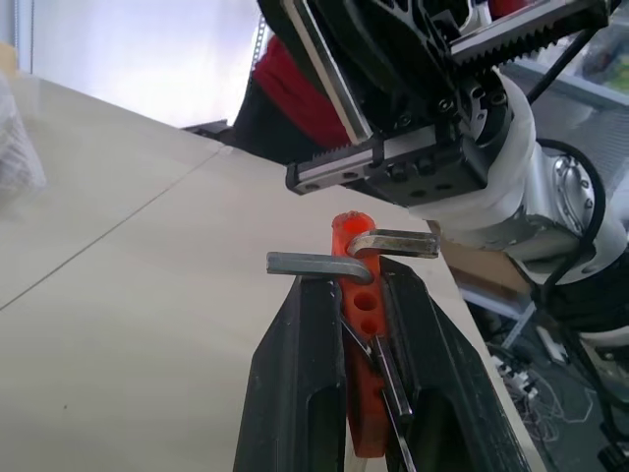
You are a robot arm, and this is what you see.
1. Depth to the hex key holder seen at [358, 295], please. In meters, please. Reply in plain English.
In this image, the depth of the hex key holder seen at [358, 295] is roughly 0.079m.
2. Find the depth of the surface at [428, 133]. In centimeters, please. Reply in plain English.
The surface at [428, 133] is at a depth of 11.7cm.
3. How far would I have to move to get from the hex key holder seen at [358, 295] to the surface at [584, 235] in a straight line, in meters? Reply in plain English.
distance from the hex key holder seen at [358, 295] to the surface at [584, 235] is roughly 0.180m
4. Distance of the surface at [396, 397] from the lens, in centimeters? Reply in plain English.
The distance from the camera to the surface at [396, 397] is 6.1cm.
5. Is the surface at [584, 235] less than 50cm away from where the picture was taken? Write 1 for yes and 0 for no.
1
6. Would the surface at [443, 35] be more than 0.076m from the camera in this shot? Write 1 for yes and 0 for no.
1
